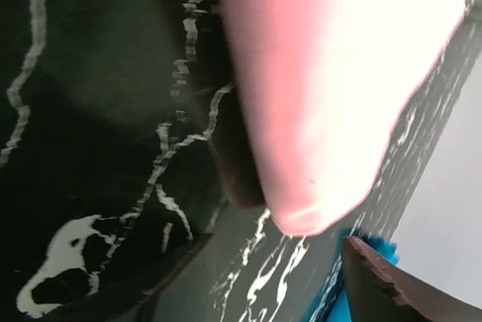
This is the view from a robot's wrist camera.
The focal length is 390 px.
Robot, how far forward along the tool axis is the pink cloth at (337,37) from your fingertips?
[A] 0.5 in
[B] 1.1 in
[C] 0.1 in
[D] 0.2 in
[B]
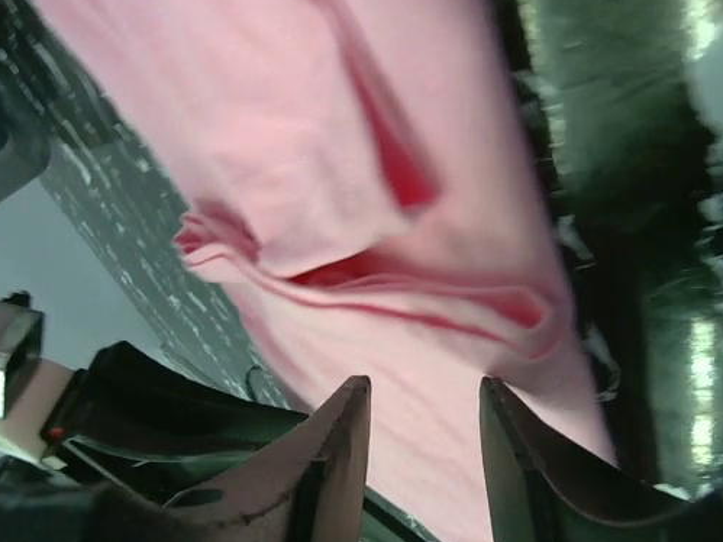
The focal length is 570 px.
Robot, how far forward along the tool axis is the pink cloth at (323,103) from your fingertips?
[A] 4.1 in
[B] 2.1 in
[B]
